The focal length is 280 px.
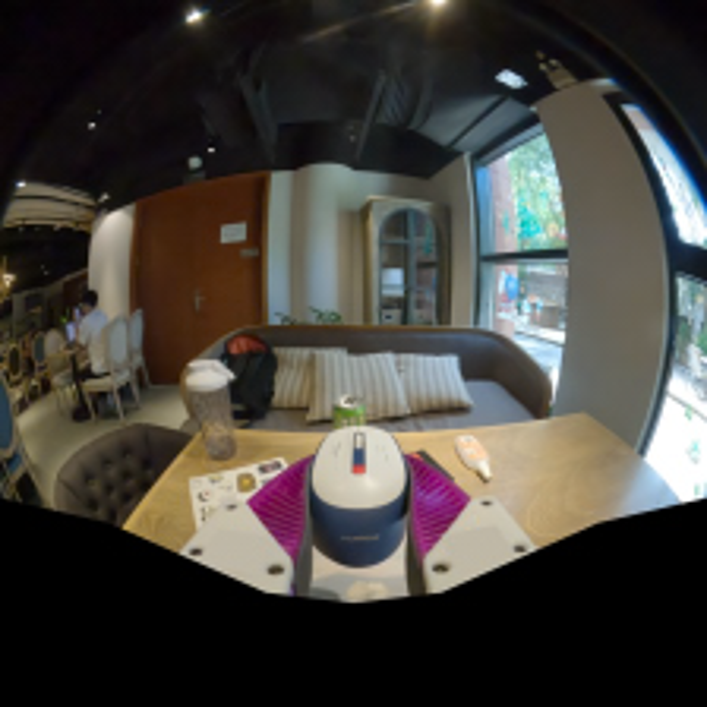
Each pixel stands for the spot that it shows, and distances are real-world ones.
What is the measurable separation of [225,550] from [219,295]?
336.7cm

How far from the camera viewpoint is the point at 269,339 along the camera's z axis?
1637 mm

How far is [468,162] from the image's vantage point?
6.728 ft

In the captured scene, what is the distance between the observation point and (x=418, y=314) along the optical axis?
2.92 m

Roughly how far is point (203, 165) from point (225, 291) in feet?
5.68

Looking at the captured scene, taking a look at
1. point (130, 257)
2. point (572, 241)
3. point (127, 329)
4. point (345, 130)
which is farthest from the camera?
point (130, 257)

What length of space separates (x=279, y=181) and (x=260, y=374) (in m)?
2.52

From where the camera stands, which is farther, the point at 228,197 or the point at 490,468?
the point at 228,197

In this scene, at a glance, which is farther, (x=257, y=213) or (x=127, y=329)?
(x=257, y=213)

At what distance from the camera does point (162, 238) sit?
265.2 centimetres

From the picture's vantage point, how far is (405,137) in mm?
2291

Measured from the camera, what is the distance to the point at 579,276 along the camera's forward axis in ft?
3.44

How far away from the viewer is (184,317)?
9.606ft

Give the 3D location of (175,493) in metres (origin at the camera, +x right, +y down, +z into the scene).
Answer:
(-0.349, 0.275, 0.397)

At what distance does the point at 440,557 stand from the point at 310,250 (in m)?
2.98

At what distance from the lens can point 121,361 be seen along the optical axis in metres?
1.96

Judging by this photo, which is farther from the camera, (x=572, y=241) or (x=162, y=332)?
(x=162, y=332)

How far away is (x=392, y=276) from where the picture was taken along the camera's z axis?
259.3 centimetres

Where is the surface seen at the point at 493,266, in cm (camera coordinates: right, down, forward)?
(125.7, -77.3, 217.0)

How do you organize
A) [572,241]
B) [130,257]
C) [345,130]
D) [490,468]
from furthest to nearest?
[130,257] → [345,130] → [572,241] → [490,468]

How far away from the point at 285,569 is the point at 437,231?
307.4 centimetres

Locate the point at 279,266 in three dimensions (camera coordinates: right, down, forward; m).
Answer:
(-0.833, -0.962, 2.909)

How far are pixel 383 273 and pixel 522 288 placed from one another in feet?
4.29
